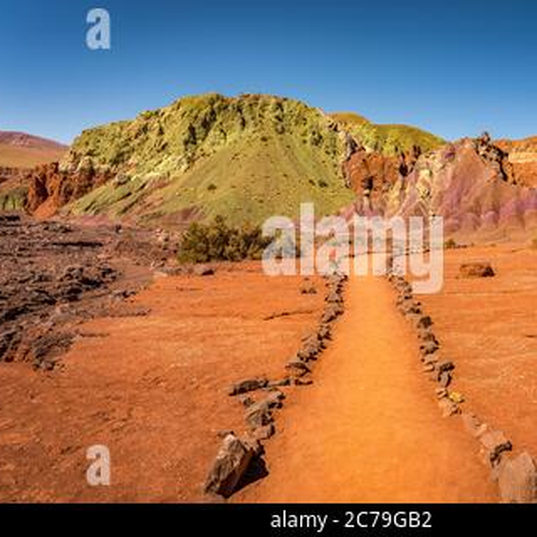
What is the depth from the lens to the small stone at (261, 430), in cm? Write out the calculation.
Edges: (251, 435), (275, 428)
Actual size across the line of sight ≈ 39.4 cm
Apparent size = sqrt((275 - 251)^2 + (435 - 428)^2) = 25 px
Focal length ≈ 570 px
Depth = focal length * actual size / apparent size = 570 * 39.4 / 25 = 898.3 cm
